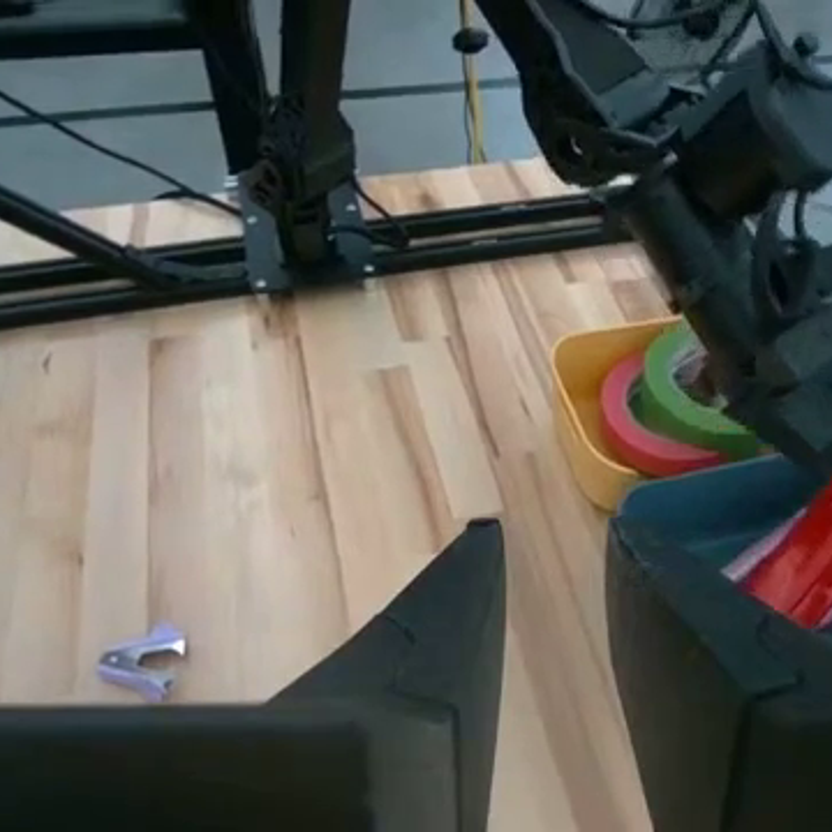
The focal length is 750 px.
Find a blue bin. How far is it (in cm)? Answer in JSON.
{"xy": [706, 511], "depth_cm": 57.2}
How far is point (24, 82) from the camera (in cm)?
271.1
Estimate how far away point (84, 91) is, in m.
2.685
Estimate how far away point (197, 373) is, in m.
0.684
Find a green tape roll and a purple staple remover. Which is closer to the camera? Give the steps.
Green tape roll: at (673, 414), depth: about 57.5 cm
Purple staple remover: at (119, 669), depth: about 49.5 cm
Comparison: 49.5 < 57.5
Closer to the camera: purple staple remover
